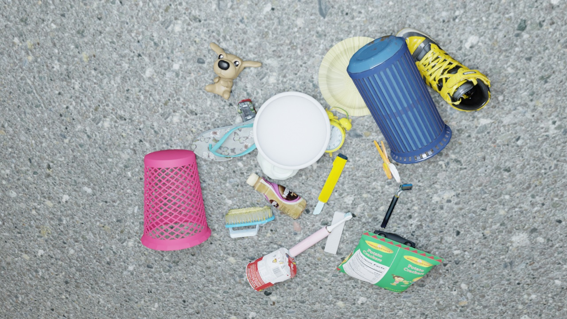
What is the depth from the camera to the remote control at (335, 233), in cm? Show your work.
Edge pixels: (341, 212), (330, 253)
True span parallel to the image plane ≈ 11.7 cm
Apparent span = √((341 − 330)² + (253 − 212)²) = 42 px
Focal length ≈ 410 px
Distance from the camera = focal length × true span / apparent span = 410 × 11.7 / 42 = 114.2 cm
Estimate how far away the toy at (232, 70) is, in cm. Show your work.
Edge pixels: (209, 43), (261, 65)
True span parallel to the image plane ≈ 13.1 cm
Apparent span = √((261 − 209)² + (65 − 43)²) = 56 px
Distance from the camera = focal length × true span / apparent span = 410 × 13.1 / 56 = 95.9 cm
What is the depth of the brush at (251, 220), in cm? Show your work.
Edge pixels: (225, 224), (274, 219)
True span parallel to the image plane ≈ 13.4 cm
Apparent span = √((274 − 225)² + (224 − 219)²) = 49 px
Distance from the camera = focal length × true span / apparent span = 410 × 13.4 / 49 = 112.1 cm
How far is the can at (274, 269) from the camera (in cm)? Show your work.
Edge pixels: (247, 279), (294, 259)
True span parallel to the image plane ≈ 14.4 cm
Apparent span = √((294 − 247)² + (279 − 259)²) = 51 px
Distance from the camera = focal length × true span / apparent span = 410 × 14.4 / 51 = 115.8 cm
